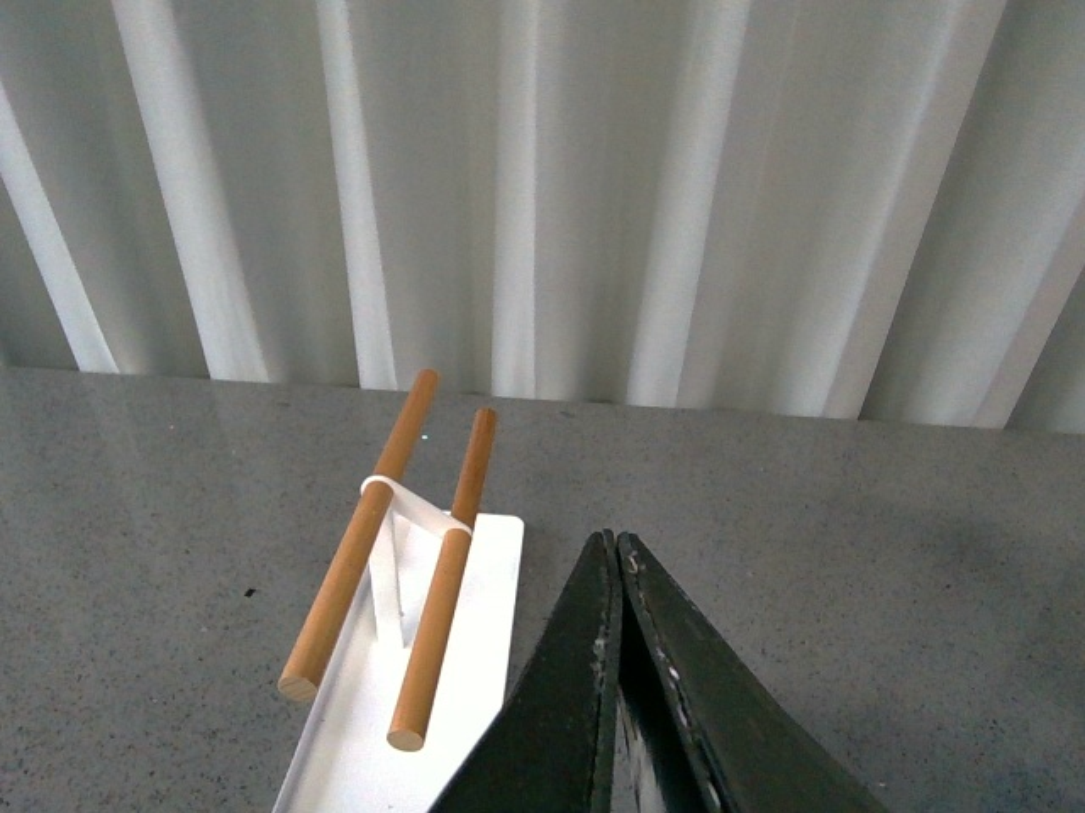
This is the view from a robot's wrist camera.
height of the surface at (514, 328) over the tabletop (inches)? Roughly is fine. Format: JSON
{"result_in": 3}
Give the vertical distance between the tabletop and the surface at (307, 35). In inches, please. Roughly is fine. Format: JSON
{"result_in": 13}
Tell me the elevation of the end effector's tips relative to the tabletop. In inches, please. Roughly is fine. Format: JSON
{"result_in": 11}
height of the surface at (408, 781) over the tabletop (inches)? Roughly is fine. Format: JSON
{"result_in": 0}
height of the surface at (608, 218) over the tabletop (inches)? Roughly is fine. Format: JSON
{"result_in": 8}
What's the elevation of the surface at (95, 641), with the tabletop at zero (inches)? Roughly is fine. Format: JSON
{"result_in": 0}
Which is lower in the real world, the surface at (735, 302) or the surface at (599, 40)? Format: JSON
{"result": "surface at (735, 302)"}
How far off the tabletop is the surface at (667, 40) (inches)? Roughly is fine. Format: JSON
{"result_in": 13}
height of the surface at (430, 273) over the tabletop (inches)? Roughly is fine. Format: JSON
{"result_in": 5}
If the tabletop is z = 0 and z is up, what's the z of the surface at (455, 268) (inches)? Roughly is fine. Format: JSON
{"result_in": 5}
